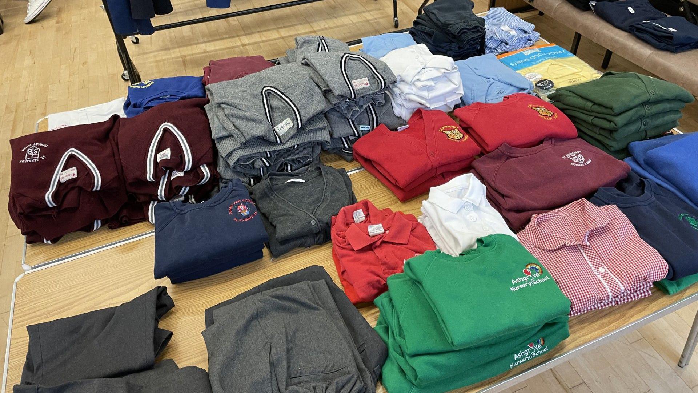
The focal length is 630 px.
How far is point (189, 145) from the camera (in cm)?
125.6
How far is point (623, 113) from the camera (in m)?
1.290
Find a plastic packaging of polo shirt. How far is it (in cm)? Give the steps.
Location: (549, 67)
Edge pixels: (497, 58), (600, 75)
Span in pixels = sqrt((600 - 497)^2 + (75 - 58)^2) = 104 px
Real span: about 27.2 cm
Distance from the camera = focal length * real span / span in pixels = 630 * 27.2 / 104 = 164.8 cm
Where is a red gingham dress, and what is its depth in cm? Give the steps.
Location: (594, 255)
Edge pixels: (528, 224), (651, 283)
Span in pixels = sqrt((651 - 528)^2 + (283 - 224)^2) = 136 px
Real span: about 23.9 cm
Distance from the camera = focal length * real span / span in pixels = 630 * 23.9 / 136 = 110.7 cm
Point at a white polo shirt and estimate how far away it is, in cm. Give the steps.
Location: (461, 214)
Edge pixels: (421, 206), (516, 235)
Span in pixels = sqrt((516 - 421)^2 + (235 - 206)^2) = 99 px
Real span: about 18.7 cm
Distance from the camera = focal length * real span / span in pixels = 630 * 18.7 / 99 = 119.0 cm
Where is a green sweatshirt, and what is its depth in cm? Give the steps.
Location: (459, 312)
Edge pixels: (388, 346), (553, 280)
Span in pixels = sqrt((553 - 388)^2 + (346 - 280)^2) = 178 px
Real span: about 28.2 cm
Distance from the camera = focal length * real span / span in pixels = 630 * 28.2 / 178 = 99.8 cm
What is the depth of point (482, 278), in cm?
101.2
